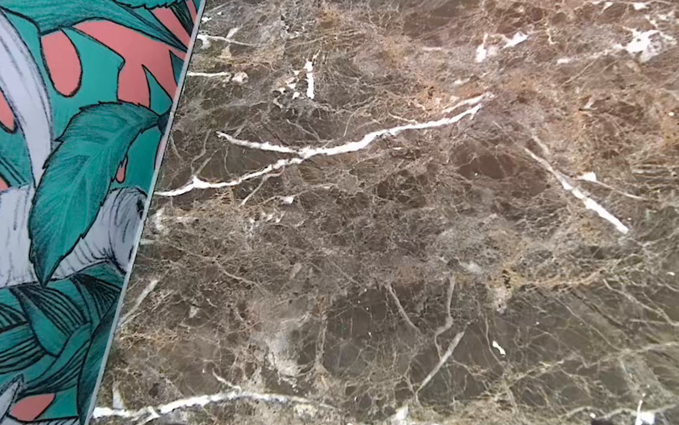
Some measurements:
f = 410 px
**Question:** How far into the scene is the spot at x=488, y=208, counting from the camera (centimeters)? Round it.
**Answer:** Around 28 cm.

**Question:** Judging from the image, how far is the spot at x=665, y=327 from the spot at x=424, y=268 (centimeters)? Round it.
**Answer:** I get 15 cm.

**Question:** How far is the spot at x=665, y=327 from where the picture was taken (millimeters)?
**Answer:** 220 mm from the camera.

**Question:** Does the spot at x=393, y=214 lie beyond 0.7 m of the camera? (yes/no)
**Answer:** no

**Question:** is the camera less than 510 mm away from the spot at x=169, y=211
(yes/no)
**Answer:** yes

